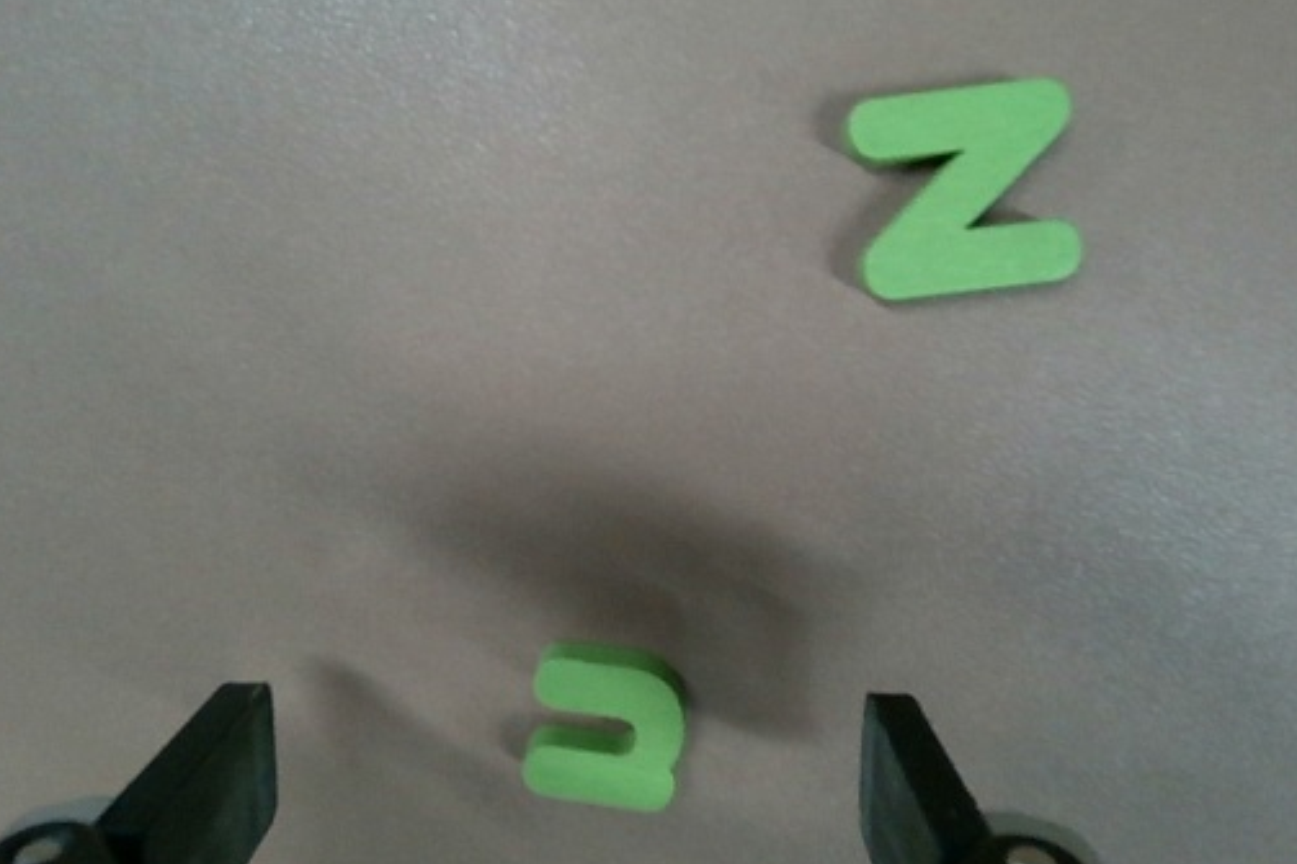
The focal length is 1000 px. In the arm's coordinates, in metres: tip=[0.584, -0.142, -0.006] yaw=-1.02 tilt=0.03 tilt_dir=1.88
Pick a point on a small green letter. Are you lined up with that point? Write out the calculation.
Small green letter: at (586, 679)
Where the gripper would land: (569, 739)
Gap right in the image ≈ 0.003 m
Gap up in the image ≈ 0.012 m
Image right, in the arm's axes = (cos(yaw), sin(yaw)) = (cos(-1.02), sin(-1.02)) = (0.523, -0.852)
Image up, in the arm's axes = (-sin(yaw), cos(yaw)) = (0.852, 0.523)
Move = gap right × image right + gap up × image up = 0.003 × (0.523, -0.852) + 0.012 × (0.852, 0.523) = (0.012, 0.004) m
New position = tip + move = (0.584, -0.142) + (0.012, 0.004) = (0.596, -0.138) m
Length of the move = √(0.012² + 0.004²) = 0.013 m
Lined up (within 0.02 m)? 0.013 < 0.02, so yes
